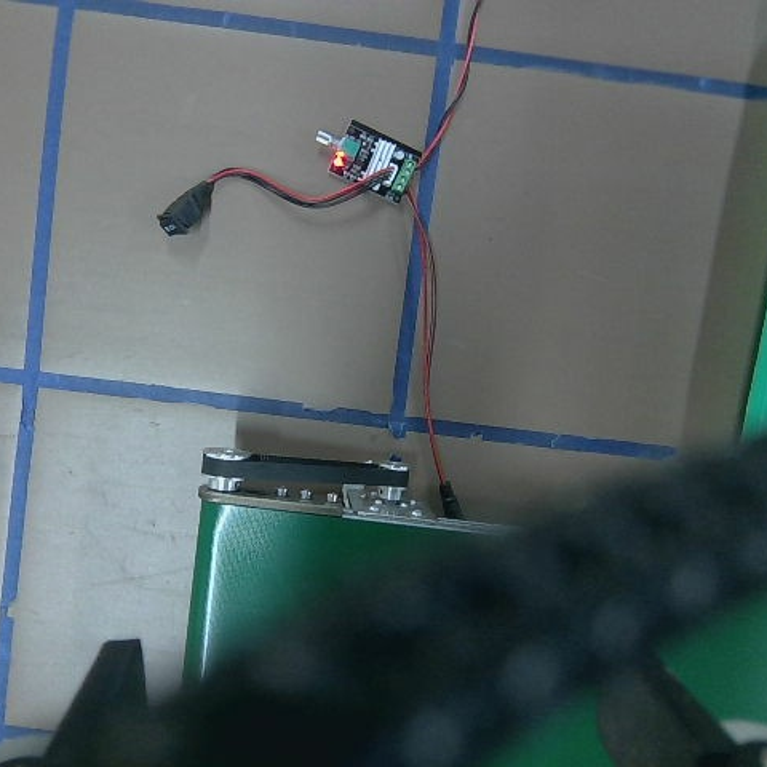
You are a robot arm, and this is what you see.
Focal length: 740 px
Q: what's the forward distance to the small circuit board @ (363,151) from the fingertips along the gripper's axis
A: 0.323 meters.
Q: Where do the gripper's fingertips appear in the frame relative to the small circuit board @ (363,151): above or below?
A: Below.
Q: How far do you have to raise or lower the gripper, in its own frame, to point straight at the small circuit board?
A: Up by 0.169 meters.
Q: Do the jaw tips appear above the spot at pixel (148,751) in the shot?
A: Yes.
